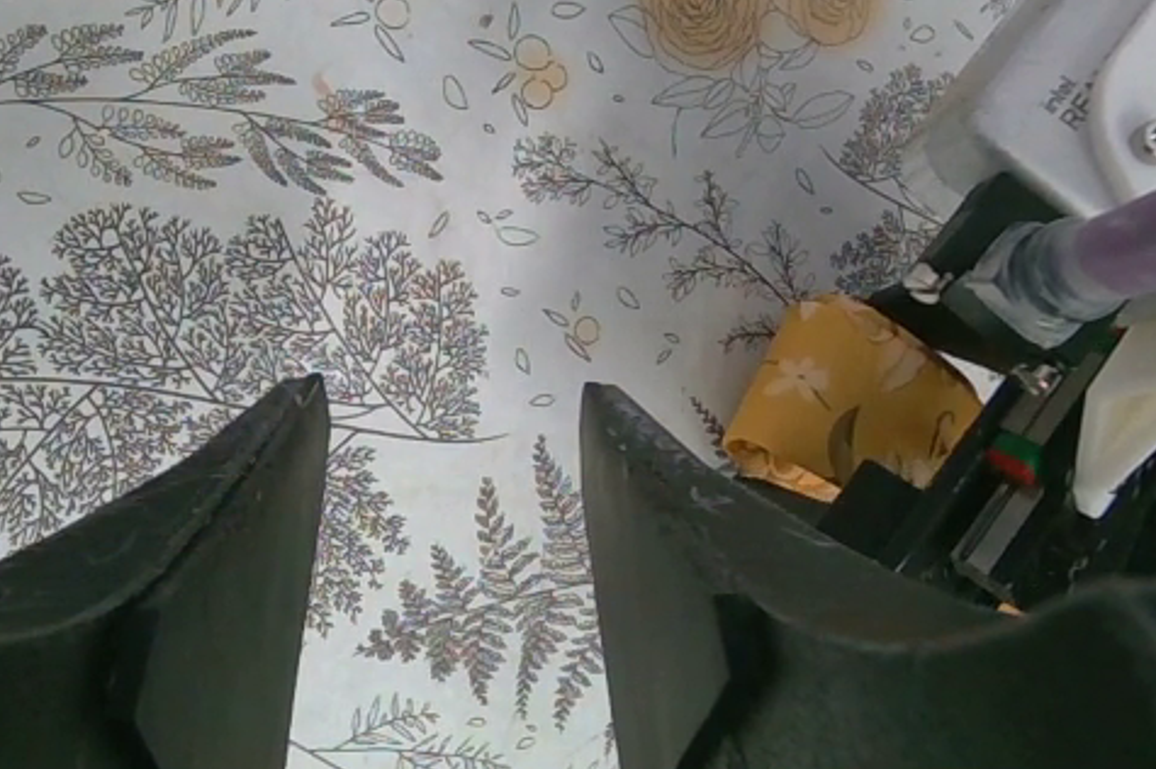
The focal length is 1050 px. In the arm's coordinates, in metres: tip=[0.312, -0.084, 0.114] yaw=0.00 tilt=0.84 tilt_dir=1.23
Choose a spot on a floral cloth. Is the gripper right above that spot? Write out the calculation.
Floral cloth: pixel (407, 54)
Going straight down, the gripper lands at: (293, 309)
Offset right in the image ≈ 0.027 m
Offset up in the image ≈ 0.060 m
Image right, in the arm's axes = (cos(yaw), sin(yaw)) = (cos(0.00), sin(0.00)) = (1.000, 0.000)
Image up, in the arm's axes = (-sin(yaw), cos(yaw)) = (0.000, 1.000)
Move = offset right · image right + offset up · image up = 0.027 · (1.000, 0.000) + 0.060 · (0.000, 1.000) = (0.027, 0.060) m
New position = tip + move = (0.312, -0.084) + (0.027, 0.060) = (0.339, -0.024) m
Distance to move = √(0.027² + 0.060²) = 0.066 m
Lined up (within 0.02 m)? 0.066 ≥ 0.02, so no
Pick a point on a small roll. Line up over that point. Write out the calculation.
Small roll: pixel (853, 400)
Going straight down, the gripper lands at: (293, 309)
Offset right in the image ≈ 0.129 m
Offset up in the image ≈ -0.023 m
Image right, in the arm's axes = (cos(yaw), sin(yaw)) = (cos(0.00), sin(0.00)) = (1.000, 0.000)
Image up, in the arm's axes = (-sin(yaw), cos(yaw)) = (0.000, 1.000)
Move = offset right · image right + offset up · image up = 0.129 · (1.000, 0.000) + (-0.023) · (0.000, 1.000) = (0.129, -0.023) m
New position = tip + move = (0.312, -0.084) + (0.129, -0.023) = (0.441, -0.107) m
Distance to move = √(0.129² + (-0.023)²) = 0.131 m
Already lined up (within 0.02 m)? 0.131 ≥ 0.02, so no
